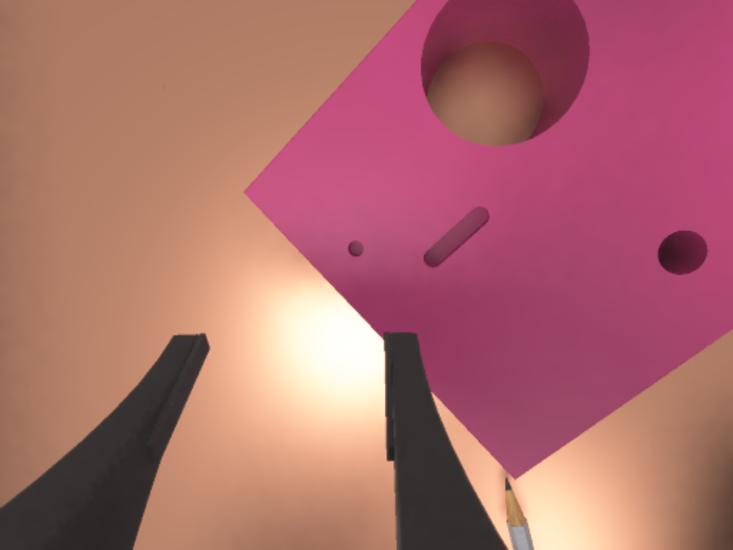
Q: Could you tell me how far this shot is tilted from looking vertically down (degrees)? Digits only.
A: 14
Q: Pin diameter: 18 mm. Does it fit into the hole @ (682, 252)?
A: no
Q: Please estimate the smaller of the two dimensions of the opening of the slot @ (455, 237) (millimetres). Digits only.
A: 5
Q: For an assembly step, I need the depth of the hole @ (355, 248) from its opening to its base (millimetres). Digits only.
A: 4
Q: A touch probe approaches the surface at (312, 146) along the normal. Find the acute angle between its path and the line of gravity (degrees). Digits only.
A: 0
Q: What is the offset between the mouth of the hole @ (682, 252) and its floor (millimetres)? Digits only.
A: 21
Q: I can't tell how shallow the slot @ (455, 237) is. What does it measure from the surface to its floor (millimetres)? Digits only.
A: 6
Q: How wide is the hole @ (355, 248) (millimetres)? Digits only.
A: 4
